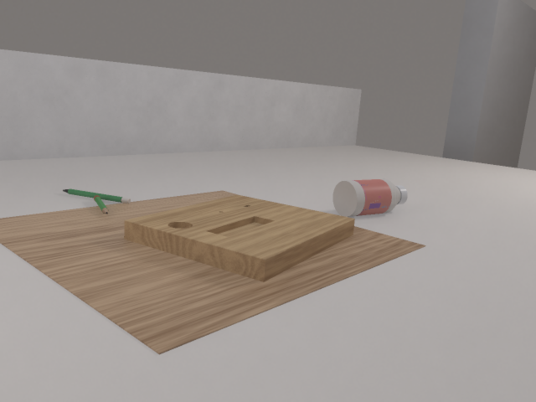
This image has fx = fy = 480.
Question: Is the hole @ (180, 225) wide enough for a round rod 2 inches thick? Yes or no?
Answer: no

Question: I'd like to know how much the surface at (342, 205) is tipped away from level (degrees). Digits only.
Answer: 90

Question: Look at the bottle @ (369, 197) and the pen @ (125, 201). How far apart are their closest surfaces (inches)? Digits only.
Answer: 11

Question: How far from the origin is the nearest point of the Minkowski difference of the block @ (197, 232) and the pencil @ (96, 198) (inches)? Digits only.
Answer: 3

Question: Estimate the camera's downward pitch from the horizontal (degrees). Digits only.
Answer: 12

